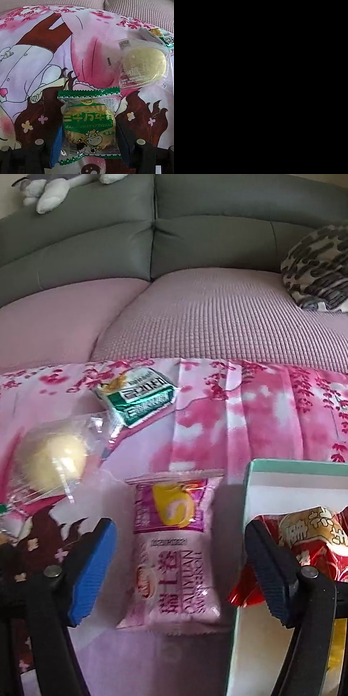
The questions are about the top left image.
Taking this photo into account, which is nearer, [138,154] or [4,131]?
[138,154]

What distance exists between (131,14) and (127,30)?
0.123 metres

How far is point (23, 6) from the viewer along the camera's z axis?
0.976ft

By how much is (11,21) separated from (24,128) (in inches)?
9.62

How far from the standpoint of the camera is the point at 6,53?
0.153 m

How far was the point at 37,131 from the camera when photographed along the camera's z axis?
0.115 meters

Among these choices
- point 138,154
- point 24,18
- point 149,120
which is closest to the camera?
point 138,154

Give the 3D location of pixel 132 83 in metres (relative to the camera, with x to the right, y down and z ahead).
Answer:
(0.051, -0.004, 0.128)

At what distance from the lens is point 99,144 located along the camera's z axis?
0.316 ft

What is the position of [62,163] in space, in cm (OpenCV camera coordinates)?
(-2.4, 7.3, 9.5)

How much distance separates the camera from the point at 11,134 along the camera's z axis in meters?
0.110

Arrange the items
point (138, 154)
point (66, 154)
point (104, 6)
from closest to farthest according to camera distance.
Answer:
1. point (138, 154)
2. point (66, 154)
3. point (104, 6)

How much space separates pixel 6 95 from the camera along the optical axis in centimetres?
12.4

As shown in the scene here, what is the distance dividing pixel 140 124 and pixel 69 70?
0.109 m

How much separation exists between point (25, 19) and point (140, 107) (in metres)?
0.274

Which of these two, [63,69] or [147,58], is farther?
[63,69]

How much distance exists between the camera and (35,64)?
14.5 cm

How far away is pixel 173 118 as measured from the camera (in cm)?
12.5

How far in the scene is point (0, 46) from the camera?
163mm

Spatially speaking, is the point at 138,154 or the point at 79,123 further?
the point at 79,123

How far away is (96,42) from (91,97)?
9.6 cm

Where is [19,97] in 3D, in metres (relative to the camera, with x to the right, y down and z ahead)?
(-0.081, 0.012, 0.126)

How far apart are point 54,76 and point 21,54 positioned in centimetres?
6.8
